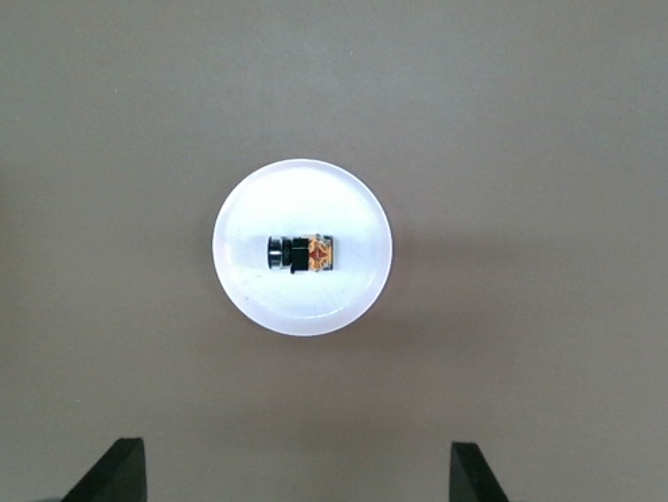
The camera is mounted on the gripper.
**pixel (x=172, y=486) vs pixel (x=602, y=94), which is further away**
Pixel (x=172, y=486).

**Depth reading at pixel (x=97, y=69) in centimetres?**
52.8cm.

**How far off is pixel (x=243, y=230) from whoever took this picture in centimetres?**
54.7cm.

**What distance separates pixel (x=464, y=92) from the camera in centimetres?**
51.9cm.

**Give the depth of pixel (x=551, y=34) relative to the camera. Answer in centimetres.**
50.7cm.

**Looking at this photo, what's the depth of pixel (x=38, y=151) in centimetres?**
54.4cm.

